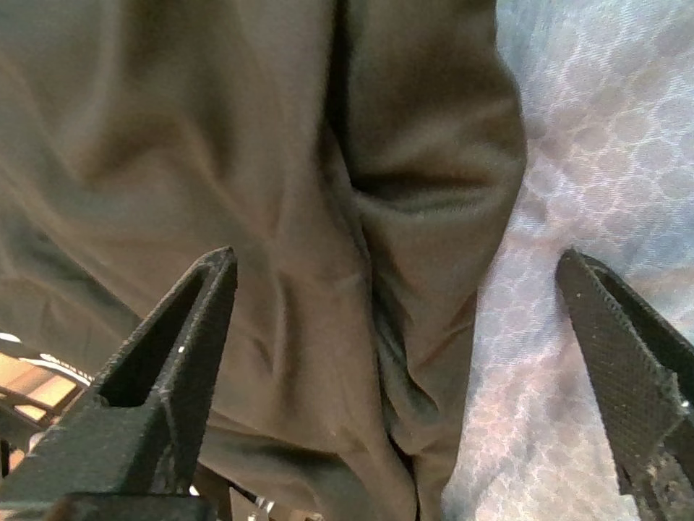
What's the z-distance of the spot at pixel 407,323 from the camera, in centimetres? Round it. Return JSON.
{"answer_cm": 13}
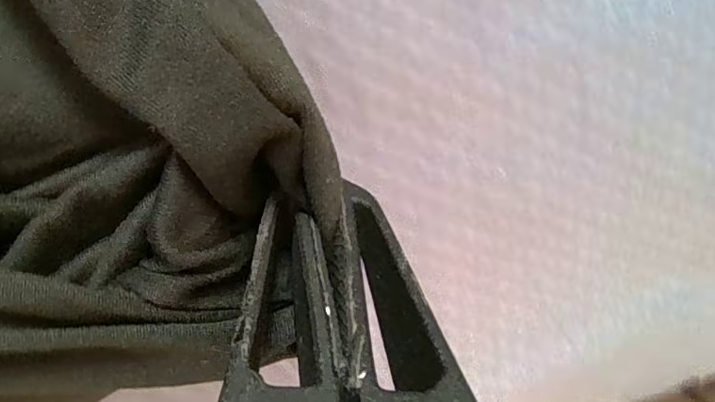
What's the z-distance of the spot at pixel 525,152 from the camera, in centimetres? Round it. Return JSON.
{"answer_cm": 20}
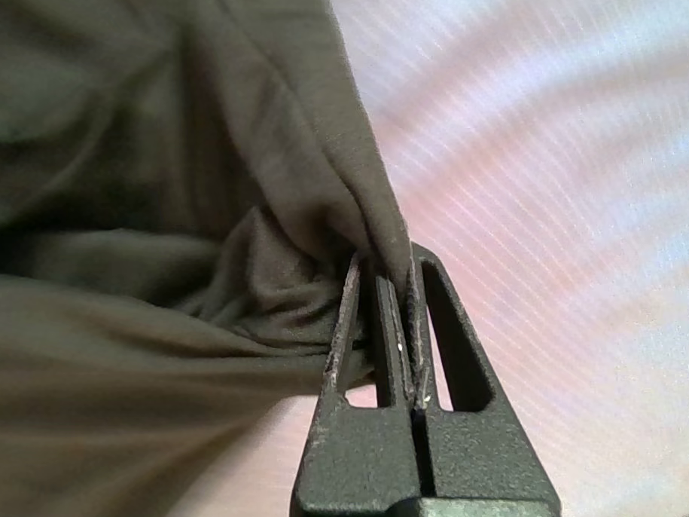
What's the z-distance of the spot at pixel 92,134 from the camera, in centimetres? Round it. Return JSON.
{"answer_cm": 17}
